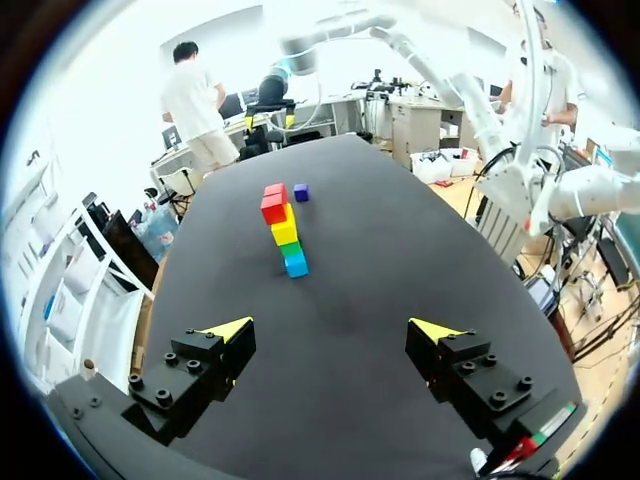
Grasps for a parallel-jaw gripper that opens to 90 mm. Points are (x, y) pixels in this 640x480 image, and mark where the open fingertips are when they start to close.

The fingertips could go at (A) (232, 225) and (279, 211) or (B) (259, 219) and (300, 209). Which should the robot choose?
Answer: B

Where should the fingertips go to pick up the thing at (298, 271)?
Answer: [[260, 222], [297, 211]]

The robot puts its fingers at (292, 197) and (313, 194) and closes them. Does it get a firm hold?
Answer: Yes

